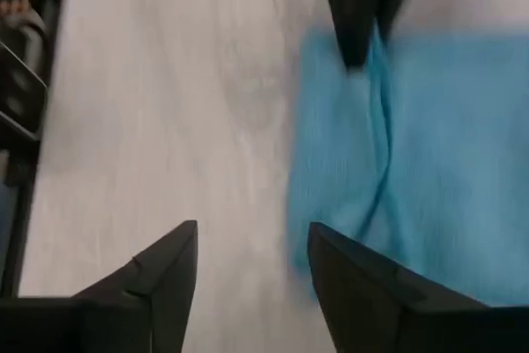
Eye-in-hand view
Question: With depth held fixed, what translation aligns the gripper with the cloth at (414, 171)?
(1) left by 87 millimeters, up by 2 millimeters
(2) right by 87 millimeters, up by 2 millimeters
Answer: 2

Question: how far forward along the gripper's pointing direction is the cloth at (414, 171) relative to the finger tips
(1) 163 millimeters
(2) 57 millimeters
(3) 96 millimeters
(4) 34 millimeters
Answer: 2

